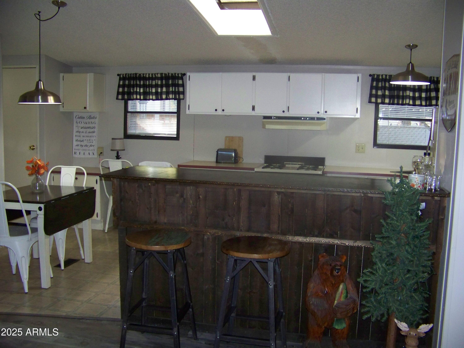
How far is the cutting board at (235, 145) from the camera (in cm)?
612.7
